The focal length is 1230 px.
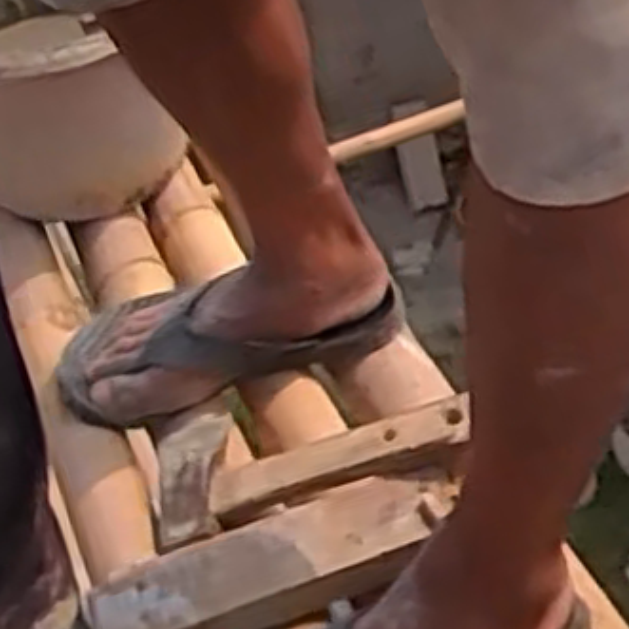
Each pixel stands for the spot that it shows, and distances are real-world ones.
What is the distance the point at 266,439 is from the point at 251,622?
19.1 cm

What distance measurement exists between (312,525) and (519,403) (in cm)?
23.5

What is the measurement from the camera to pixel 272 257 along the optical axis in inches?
31.86

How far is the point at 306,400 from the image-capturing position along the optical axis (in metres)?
0.91

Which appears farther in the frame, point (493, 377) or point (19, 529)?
point (493, 377)

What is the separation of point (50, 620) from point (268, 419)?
1.792 feet

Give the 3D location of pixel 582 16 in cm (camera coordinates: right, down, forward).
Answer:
(9.0, -10.0, 40.9)

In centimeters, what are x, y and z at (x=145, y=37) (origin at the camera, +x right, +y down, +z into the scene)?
(-9.1, -15.0, 65.7)

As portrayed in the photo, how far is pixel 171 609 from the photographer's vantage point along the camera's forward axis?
733 millimetres

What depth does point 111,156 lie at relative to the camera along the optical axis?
1038mm

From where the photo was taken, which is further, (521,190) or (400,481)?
(400,481)

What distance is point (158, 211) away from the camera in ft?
3.48

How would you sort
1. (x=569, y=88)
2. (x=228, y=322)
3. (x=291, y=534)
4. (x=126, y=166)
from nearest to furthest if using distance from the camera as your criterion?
(x=569, y=88) < (x=291, y=534) < (x=228, y=322) < (x=126, y=166)

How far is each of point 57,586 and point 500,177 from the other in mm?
220

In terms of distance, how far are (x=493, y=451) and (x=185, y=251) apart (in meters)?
0.48

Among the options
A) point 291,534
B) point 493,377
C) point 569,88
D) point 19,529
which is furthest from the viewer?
point 291,534

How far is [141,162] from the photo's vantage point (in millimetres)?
1057

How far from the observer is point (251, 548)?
756 mm

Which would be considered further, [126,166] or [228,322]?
[126,166]

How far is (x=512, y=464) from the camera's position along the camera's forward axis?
0.61 metres

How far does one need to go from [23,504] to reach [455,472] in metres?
0.45

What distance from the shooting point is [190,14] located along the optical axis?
2.123 feet

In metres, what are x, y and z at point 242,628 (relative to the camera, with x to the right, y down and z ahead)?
(-0.042, 0.180, 0.732)
